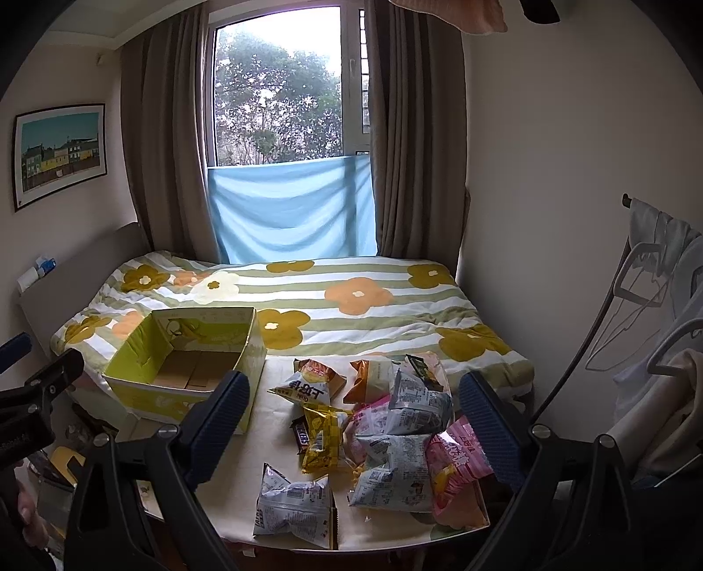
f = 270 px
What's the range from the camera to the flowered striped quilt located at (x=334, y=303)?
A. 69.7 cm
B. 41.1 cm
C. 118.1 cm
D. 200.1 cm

C

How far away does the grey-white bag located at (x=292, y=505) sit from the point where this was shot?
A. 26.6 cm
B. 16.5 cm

A

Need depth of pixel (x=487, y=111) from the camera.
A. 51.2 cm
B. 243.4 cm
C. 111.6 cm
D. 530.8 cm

C

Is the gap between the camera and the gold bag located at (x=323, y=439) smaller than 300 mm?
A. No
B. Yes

A

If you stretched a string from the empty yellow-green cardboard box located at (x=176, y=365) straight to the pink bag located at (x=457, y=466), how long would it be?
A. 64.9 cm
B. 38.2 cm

A

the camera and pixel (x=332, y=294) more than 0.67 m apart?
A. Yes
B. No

A

